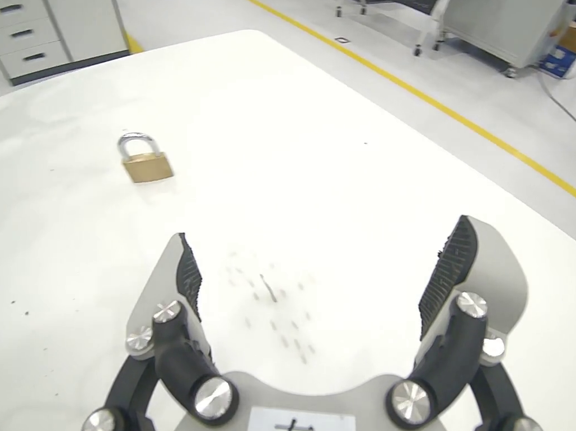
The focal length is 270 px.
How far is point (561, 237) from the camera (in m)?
0.307
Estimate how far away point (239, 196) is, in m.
0.302
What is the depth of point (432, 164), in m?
0.364
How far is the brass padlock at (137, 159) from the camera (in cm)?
29.1
